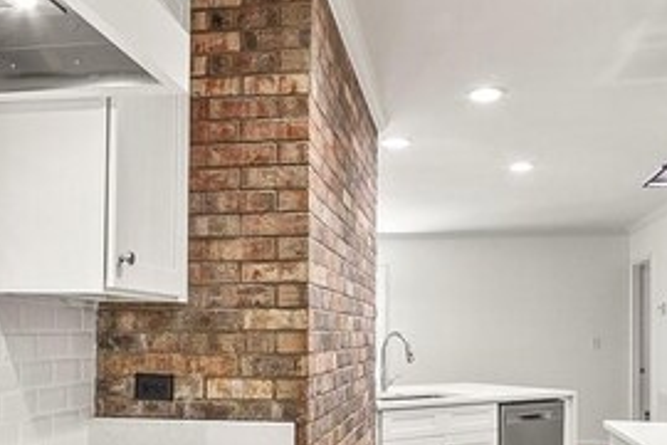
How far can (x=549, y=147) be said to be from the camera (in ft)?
15.1

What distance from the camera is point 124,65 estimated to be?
4.81ft

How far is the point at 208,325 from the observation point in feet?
6.98

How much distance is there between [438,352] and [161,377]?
644cm

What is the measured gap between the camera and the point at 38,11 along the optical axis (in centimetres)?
126

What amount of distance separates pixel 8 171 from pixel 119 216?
0.30 m

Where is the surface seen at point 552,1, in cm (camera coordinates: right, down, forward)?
(74, -73, 265)

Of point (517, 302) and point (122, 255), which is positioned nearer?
point (122, 255)

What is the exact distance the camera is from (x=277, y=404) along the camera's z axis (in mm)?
2033

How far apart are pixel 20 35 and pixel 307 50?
91 centimetres

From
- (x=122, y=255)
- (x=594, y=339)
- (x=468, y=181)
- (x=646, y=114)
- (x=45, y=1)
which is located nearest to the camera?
(x=45, y=1)

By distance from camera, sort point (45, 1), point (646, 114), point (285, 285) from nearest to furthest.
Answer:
point (45, 1) → point (285, 285) → point (646, 114)

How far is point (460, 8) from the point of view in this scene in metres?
2.71

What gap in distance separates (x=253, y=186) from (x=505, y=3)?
116cm

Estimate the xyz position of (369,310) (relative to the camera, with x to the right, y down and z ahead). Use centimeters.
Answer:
(17, 43, 354)

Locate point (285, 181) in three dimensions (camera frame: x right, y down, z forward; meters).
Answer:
(-0.14, -0.11, 2.13)

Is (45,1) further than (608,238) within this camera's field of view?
No

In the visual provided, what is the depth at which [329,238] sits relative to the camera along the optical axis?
2.46 metres

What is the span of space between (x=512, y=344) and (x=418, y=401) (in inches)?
175

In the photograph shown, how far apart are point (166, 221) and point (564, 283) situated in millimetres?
6831

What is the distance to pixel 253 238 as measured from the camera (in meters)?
2.13

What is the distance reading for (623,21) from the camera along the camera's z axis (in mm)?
2798

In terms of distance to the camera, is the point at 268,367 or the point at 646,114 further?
the point at 646,114
